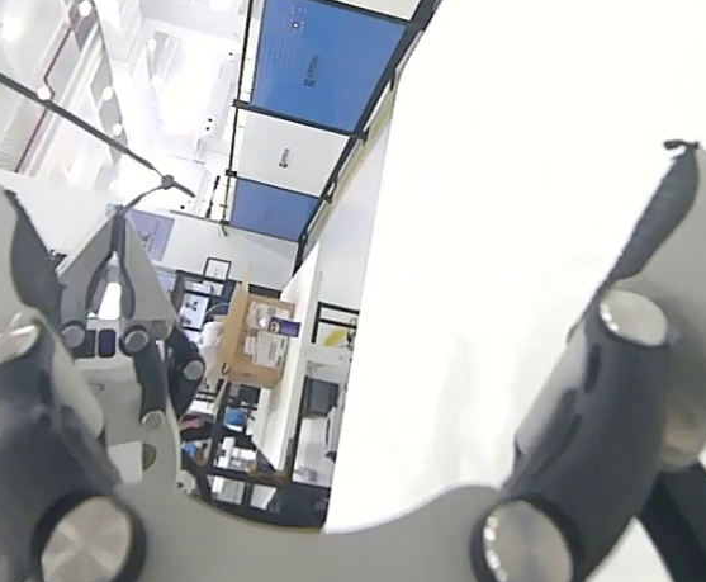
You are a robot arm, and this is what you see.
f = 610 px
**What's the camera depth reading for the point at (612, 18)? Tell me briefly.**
I'd say 262 mm.

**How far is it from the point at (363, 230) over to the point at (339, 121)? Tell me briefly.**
It's about 994 mm.

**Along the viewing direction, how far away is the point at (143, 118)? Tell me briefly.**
I'd estimate 5461 mm.

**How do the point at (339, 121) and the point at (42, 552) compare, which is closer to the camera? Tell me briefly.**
Should be the point at (42, 552).

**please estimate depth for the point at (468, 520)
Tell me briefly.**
I'd estimate 71 mm.

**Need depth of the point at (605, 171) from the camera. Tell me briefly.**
253 mm from the camera.

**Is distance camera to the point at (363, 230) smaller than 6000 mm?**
yes

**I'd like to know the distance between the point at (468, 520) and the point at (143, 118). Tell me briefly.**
Estimated: 6055 mm.

